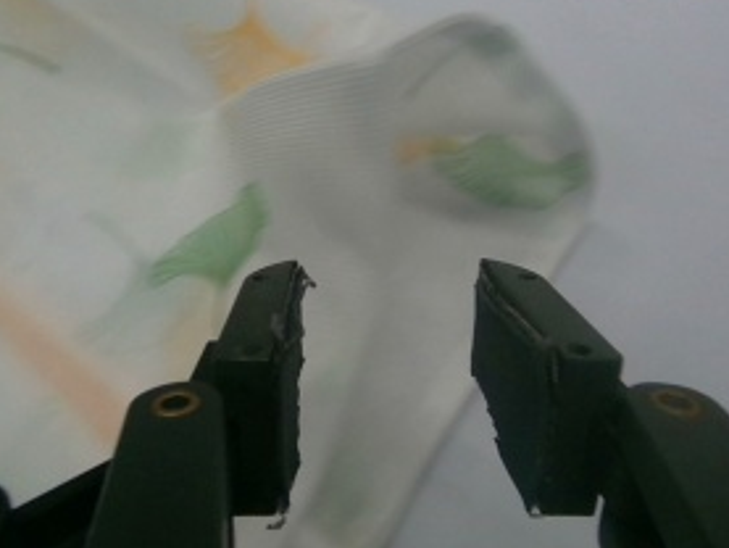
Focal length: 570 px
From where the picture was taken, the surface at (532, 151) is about 20.0 centimetres away.
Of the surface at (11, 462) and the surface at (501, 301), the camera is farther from the surface at (11, 462).
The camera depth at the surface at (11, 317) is 19.3 centimetres.
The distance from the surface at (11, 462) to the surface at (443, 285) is 14.5 centimetres.
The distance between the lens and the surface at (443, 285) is 18.6 centimetres.
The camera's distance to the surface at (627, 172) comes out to 20.2 centimetres.
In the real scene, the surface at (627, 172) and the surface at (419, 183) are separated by 7.3 centimetres, point to point.
